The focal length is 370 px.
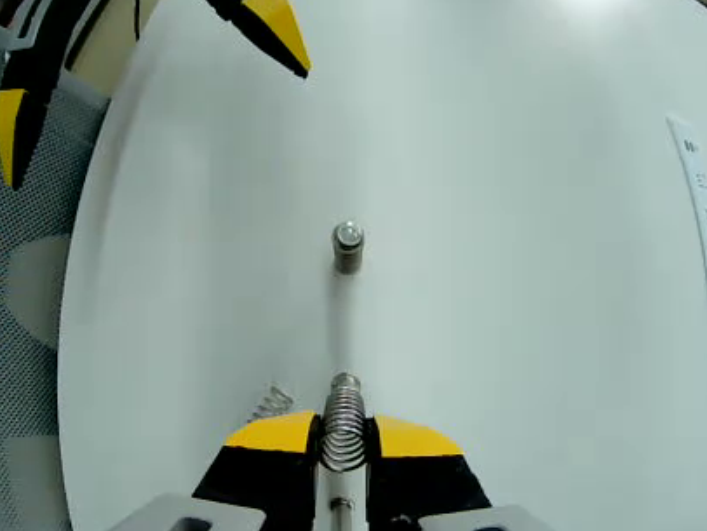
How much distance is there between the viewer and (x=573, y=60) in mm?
278

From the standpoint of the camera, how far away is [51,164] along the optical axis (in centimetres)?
22.6

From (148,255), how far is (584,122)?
36.3 cm

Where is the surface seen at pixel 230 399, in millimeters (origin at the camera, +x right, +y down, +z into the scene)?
(-74, 83, 207)

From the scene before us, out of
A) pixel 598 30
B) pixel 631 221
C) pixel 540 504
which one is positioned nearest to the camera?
pixel 540 504

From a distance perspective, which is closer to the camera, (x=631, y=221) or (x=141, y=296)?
(x=141, y=296)

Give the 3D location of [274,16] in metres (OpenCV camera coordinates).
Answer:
(-0.033, -0.107, 0.131)

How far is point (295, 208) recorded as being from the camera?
23.4cm

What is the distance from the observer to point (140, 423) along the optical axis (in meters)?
0.199

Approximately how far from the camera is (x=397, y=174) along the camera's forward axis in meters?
0.242

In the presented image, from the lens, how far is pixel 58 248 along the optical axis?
23.8 cm

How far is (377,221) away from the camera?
0.768 ft

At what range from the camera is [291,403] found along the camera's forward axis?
0.208 meters

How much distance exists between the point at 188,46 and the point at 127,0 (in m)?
1.684

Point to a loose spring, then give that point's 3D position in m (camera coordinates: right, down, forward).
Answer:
[270, 403], at (-0.048, 0.083, 0.207)

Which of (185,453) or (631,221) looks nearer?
(185,453)

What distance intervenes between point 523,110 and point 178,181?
0.272 m

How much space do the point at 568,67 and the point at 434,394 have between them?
317 millimetres
